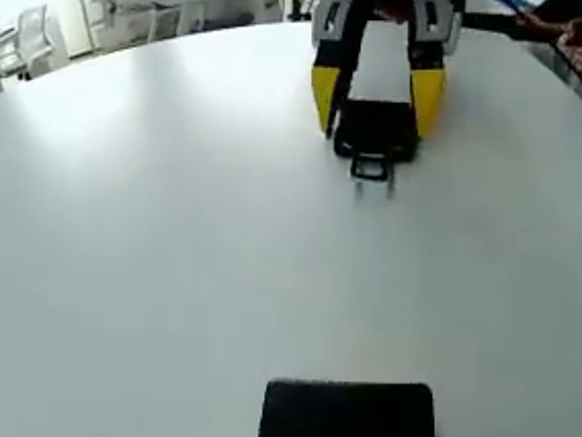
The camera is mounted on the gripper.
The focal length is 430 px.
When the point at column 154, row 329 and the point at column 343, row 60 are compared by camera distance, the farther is the point at column 343, row 60.
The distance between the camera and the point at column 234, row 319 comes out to 17.9 cm.
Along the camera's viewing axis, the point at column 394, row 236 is 21.0 cm out.
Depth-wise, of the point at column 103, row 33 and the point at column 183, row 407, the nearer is the point at column 183, row 407.
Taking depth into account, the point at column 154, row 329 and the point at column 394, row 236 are 12.1 cm apart.
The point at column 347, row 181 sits 25.1 cm from the camera.
